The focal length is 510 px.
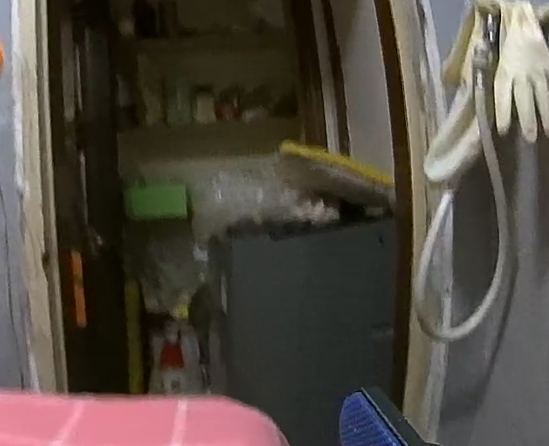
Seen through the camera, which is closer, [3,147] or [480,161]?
[3,147]

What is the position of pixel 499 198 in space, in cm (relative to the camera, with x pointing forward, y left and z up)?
(76.1, -36.9, 4.1)

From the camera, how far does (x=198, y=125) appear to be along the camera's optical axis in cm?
212.1

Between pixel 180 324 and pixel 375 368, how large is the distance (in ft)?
2.853

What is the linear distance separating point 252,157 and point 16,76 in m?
1.426

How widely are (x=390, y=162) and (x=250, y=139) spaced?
2.678 ft

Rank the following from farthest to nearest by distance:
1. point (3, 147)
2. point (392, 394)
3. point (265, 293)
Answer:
point (265, 293) > point (392, 394) > point (3, 147)

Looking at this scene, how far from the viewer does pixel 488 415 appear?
33.95 inches

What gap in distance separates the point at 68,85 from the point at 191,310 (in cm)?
91.2

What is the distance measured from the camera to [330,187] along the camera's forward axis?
52.35 inches

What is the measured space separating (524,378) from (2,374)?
93.1 centimetres

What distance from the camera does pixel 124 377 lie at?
65.39 inches

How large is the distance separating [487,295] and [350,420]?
79.4cm

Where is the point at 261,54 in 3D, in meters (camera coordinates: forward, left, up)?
(2.144, 0.030, 0.729)

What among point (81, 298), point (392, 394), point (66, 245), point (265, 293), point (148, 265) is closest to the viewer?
point (66, 245)

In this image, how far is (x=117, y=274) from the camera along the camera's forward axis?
1621 mm

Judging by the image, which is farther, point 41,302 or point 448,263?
point 448,263

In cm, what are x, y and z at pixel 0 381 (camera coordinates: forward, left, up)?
(80.0, 49.0, -29.7)

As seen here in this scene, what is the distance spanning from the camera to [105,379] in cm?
150.9

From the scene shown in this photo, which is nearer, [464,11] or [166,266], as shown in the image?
[464,11]

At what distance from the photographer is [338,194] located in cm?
134.4

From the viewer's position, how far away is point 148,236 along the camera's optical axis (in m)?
2.049

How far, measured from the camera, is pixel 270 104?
215.2 cm
